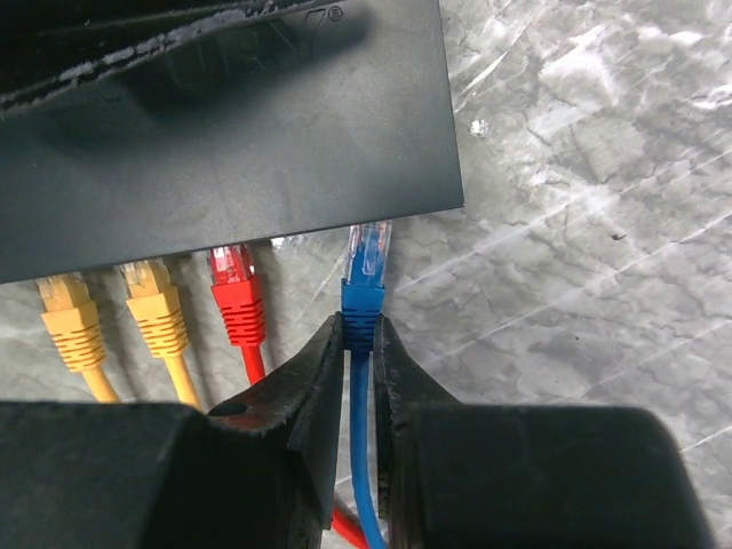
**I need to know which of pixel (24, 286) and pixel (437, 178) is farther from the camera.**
Pixel (24, 286)

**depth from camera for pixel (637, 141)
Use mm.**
140 mm

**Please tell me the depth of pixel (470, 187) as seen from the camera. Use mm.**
146 mm

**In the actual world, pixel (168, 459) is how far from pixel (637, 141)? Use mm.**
155 mm

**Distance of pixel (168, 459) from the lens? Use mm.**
33 mm

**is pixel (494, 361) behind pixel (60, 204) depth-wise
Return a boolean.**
True

